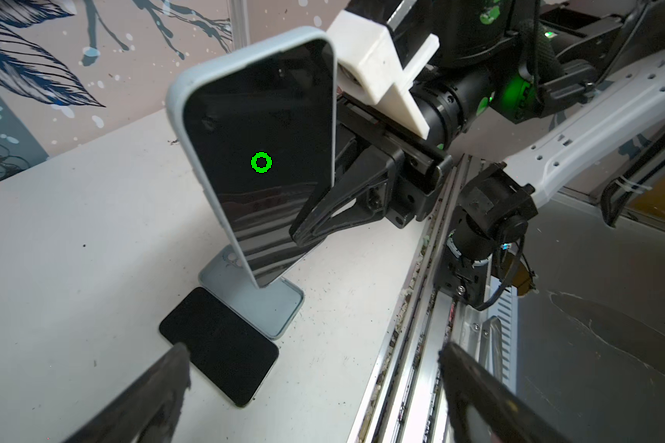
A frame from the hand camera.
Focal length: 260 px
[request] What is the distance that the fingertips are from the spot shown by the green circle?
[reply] About 3.0 in.
